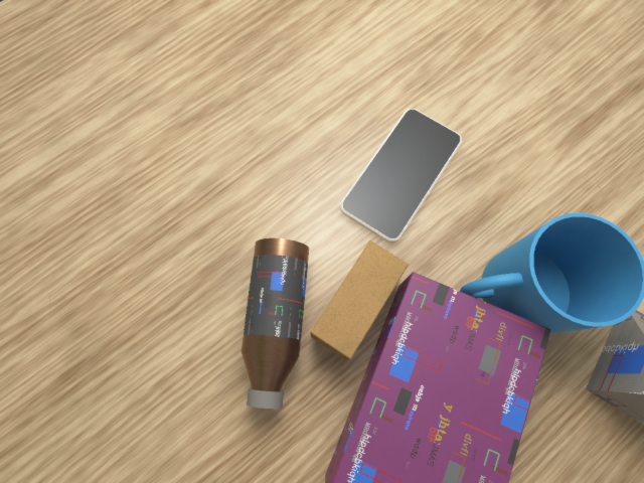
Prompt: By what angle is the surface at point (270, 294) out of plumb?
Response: 83 deg

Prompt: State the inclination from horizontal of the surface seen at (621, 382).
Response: 90 deg

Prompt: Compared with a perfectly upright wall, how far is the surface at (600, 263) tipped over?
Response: 0 deg

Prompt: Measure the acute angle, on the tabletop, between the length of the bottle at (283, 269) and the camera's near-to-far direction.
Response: 3 deg

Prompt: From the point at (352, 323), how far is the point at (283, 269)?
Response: 7.5 cm

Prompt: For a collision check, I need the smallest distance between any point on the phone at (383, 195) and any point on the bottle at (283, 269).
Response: 5.6 cm

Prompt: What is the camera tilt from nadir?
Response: 16 deg

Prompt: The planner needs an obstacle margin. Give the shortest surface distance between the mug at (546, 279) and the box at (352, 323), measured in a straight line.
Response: 4.8 cm

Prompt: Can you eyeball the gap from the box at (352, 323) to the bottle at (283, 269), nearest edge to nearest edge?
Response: 0.8 cm

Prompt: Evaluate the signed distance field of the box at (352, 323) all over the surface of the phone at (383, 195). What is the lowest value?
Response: 2.5 cm

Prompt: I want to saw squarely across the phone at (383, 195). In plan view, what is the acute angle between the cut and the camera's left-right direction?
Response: 32 deg

